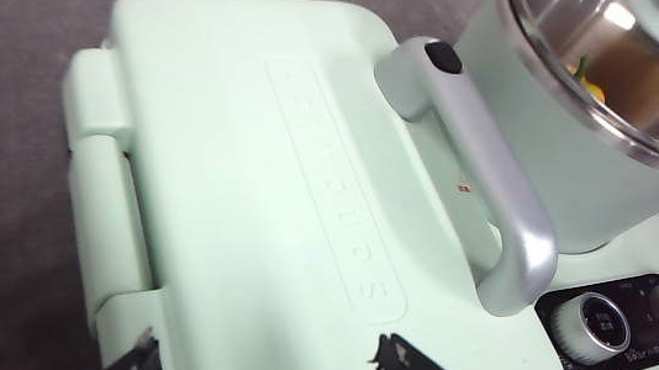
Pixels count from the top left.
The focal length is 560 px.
Placing a thin print of this photo face down on a lightbox and looking down through the paper, which side would the lid at (600, 62) appear on: right or left? Answer: left
If the photo were rotated a quarter turn clockwise, would the lid at (600, 62) end up nearer the bottom or top? Answer: bottom
Splitting the photo down the middle, which half would be wrong to throw away if the knob at (591, 331) is needed, left or right? Answer: right
